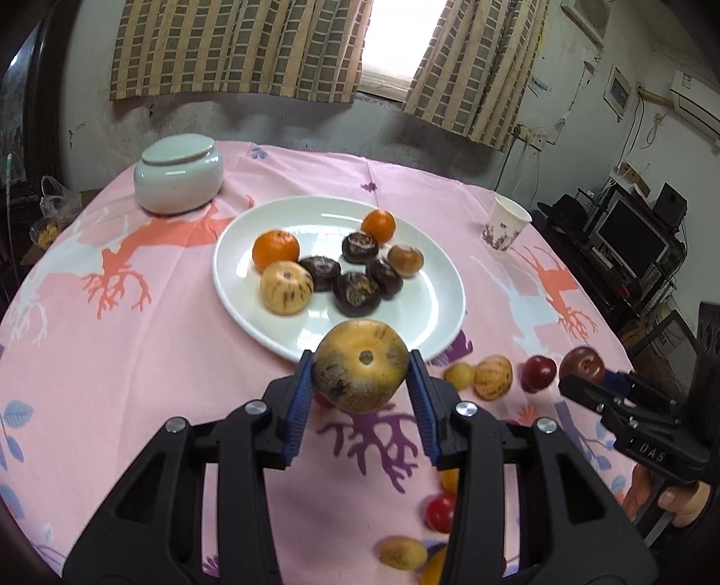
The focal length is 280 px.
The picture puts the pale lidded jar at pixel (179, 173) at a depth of 26.7 centimetres.
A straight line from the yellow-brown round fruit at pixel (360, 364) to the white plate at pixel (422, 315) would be 18.7 centimetres long.
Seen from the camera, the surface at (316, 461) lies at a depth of 15.9 centimetres.
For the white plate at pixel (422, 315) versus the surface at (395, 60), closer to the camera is the white plate at pixel (422, 315).
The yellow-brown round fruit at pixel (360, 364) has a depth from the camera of 10.1 centimetres.
